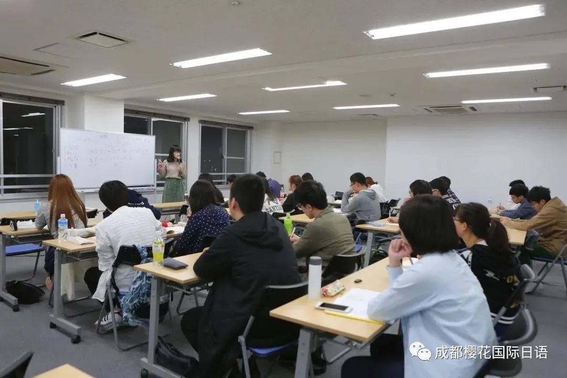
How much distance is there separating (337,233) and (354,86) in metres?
3.60

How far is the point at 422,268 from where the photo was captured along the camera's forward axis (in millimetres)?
1447

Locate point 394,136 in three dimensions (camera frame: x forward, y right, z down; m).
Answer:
(9.39, 2.67, -1.27)

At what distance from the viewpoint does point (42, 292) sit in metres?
3.95

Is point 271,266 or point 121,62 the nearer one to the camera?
point 271,266

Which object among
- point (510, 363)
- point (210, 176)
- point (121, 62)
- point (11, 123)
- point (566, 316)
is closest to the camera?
point (510, 363)

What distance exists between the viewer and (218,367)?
6.64ft

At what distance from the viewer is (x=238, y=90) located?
6.43m

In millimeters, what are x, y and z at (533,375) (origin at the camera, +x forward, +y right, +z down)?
(2779, 1781, 1329)

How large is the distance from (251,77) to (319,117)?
191 inches

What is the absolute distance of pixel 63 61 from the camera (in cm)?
482

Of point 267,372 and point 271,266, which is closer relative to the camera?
point 271,266

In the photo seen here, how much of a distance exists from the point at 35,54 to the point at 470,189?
8.25 metres

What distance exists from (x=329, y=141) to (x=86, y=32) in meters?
7.71

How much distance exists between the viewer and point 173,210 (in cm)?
609

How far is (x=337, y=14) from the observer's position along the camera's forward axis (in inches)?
124

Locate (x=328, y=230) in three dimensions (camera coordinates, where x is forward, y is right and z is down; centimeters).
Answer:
(284, 33, 30)

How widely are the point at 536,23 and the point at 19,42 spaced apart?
491cm

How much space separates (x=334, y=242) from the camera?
9.39ft

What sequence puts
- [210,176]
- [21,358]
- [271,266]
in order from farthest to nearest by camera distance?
1. [210,176]
2. [271,266]
3. [21,358]

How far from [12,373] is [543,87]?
21.6 feet

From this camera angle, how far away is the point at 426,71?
478cm

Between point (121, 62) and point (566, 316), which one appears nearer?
point (566, 316)
